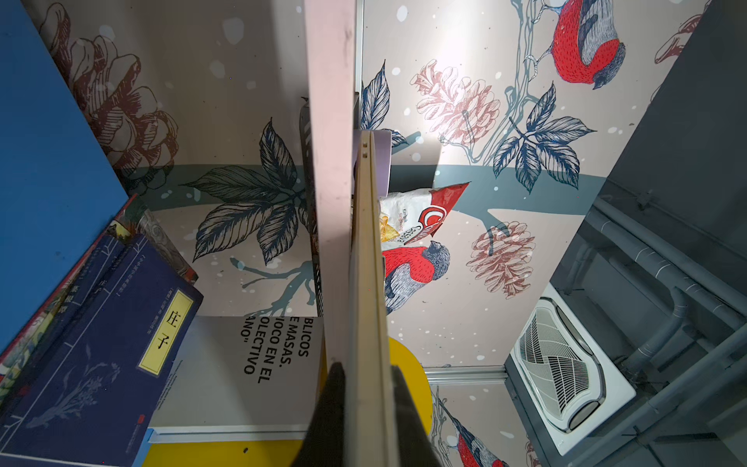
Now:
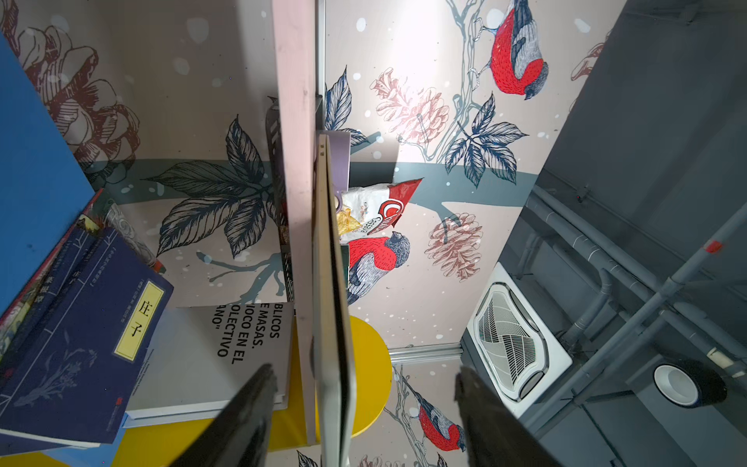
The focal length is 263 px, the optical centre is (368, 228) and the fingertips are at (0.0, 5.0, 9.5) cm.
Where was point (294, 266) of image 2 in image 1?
[323, 279]
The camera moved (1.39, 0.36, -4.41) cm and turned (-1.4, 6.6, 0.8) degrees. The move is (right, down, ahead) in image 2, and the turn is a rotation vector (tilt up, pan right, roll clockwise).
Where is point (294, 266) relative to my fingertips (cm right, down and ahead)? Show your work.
Same point in image 1: (323, 279)
Lens distortion: small
Corrected for the turn = (323, 279) rotated by (1.4, -6.6, -0.8) degrees = (292, 274)
Shift in y = 274 - 266 = 8 px, too small to triangulate
Depth by eye ≈ 16.1 cm
Right of the camera = (x - centre x) * depth / focal length = (294 - 368) * 16.1 / 263 = -4.5 cm
Down from the camera = (y - centre y) * depth / focal length = (266 - 228) * 16.1 / 263 = 2.3 cm
Offset = (right, down, depth) - fingertips = (-4.5, 2.3, 16.1) - (0.0, 5.0, 9.5) = (-4.5, -2.7, 6.6) cm
Between the fingers? no
